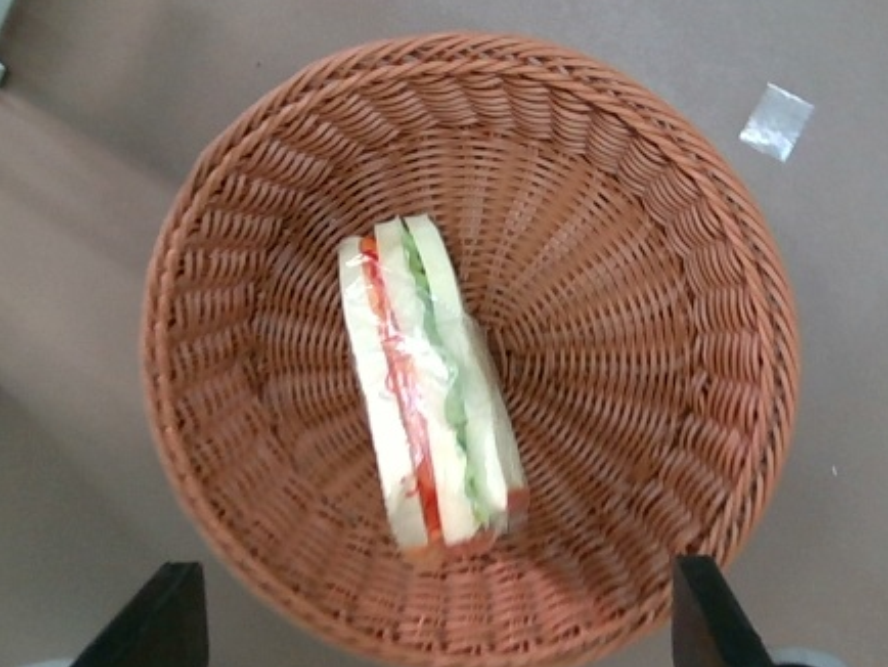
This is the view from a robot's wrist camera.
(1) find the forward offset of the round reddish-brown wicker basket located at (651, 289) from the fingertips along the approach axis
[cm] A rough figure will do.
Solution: The round reddish-brown wicker basket located at (651, 289) is 22 centimetres ahead.
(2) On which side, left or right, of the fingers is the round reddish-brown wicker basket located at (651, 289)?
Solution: Right, no doubt.
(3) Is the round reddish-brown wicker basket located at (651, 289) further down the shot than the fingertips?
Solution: No.
